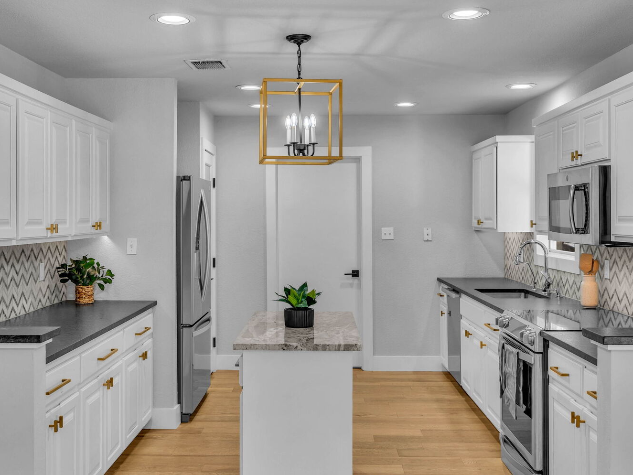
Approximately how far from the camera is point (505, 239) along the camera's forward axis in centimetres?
560

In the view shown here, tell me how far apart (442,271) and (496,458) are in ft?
7.48

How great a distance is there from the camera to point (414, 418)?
4.31 metres

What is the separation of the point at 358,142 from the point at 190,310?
2.47 m

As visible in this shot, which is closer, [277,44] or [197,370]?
[277,44]

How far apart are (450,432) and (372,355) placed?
1.66m

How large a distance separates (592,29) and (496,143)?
1.74 m

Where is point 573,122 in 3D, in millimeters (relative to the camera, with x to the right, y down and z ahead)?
(1522, -680, 3423)

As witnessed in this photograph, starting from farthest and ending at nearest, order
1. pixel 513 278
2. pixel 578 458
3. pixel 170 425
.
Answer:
pixel 513 278
pixel 170 425
pixel 578 458

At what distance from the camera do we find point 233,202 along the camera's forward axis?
5.61m

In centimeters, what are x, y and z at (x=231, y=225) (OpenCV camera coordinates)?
(-83, -12, 560)

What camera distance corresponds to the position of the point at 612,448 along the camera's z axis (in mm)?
2225

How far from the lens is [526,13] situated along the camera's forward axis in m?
2.83

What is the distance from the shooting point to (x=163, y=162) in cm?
402

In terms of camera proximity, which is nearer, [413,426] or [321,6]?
[321,6]

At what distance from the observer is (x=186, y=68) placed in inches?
149

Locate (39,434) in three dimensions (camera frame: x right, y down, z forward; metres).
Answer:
(-1.13, 0.81, 2.32)

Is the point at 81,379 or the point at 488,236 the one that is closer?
the point at 81,379

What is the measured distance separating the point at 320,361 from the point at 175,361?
1649 mm

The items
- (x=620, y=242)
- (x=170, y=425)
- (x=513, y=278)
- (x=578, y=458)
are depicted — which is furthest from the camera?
(x=513, y=278)

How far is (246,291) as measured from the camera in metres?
5.61

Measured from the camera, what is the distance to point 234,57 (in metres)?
3.53

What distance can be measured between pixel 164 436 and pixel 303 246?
2.35m
